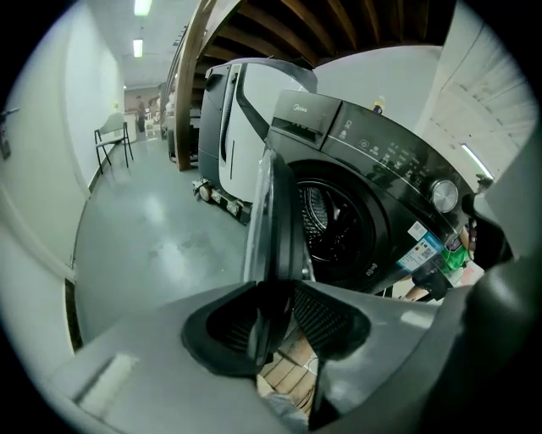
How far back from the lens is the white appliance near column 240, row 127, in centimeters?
55.5 centimeters

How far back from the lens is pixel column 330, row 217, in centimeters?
73.3 centimeters

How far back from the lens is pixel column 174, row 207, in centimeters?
91.7 centimeters

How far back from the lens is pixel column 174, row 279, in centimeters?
58.0 centimeters

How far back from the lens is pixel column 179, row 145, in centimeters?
108.5 centimeters

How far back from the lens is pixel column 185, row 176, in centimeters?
120.8 centimeters

